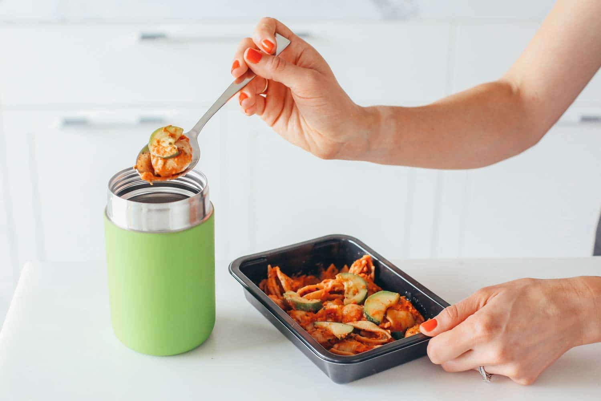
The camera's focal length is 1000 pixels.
Operator: what is distance of the metal spoon @ (214, 109) to the camera
A: 890 mm
B: 1874 mm
C: 200 mm
D: 422 mm
Robot: A
Operator: Give me the depth of the pasta in tomato sauce @ (343, 306).
A: 99 mm
B: 878 mm
C: 424 mm
D: 205 mm
Robot: B
Operator: Of the two, the surface at (492, 93) and the surface at (194, 179), which one is farther back?
A: the surface at (492, 93)
B: the surface at (194, 179)
Robot: A
Operator: Need depth of the green thermos @ (160, 262) from the camera.
A: 814 mm
B: 113 mm
C: 218 mm
D: 422 mm
Robot: A
Operator: From the camera, how far is the surface at (96, 341)?
A: 439 mm
B: 872 mm
C: 221 mm
Robot: B
Operator: So is the surface at (155, 154) further from the camera than 1400 mm, would you say?
A: No
B: Yes
Robot: A
Operator: What is the Euclidean distance between the green thermos @ (160, 262) and the metal spoon @ (214, 109)?
A: 156 mm
B: 1275 mm
C: 632 mm
D: 314 mm
Robot: A
